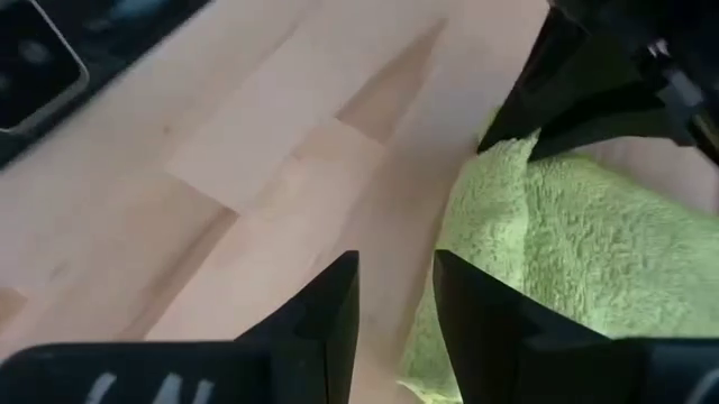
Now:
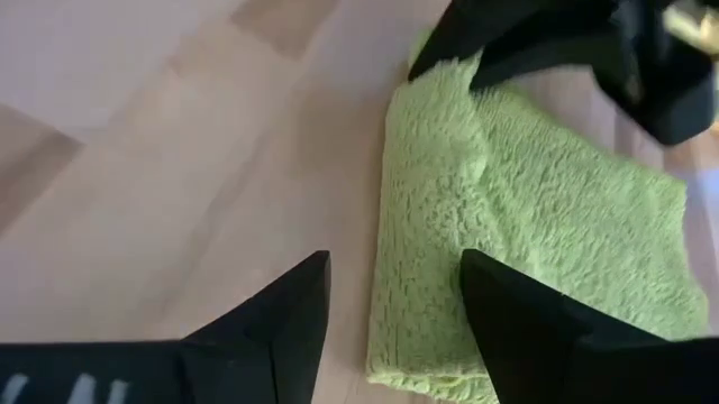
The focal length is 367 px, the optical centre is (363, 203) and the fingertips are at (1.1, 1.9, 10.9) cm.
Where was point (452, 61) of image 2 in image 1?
[509, 141]
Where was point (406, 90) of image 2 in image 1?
[472, 162]
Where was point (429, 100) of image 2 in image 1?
[481, 171]
